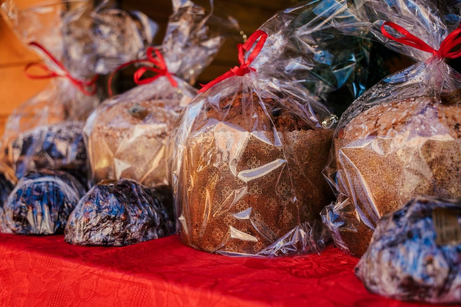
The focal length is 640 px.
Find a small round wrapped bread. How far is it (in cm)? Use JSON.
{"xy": [249, 174], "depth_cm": 64.8}
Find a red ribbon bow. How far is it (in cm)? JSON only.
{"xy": [56, 74], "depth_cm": 104.5}
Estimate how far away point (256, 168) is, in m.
0.65
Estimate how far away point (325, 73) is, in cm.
79.1
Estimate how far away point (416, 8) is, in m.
0.66
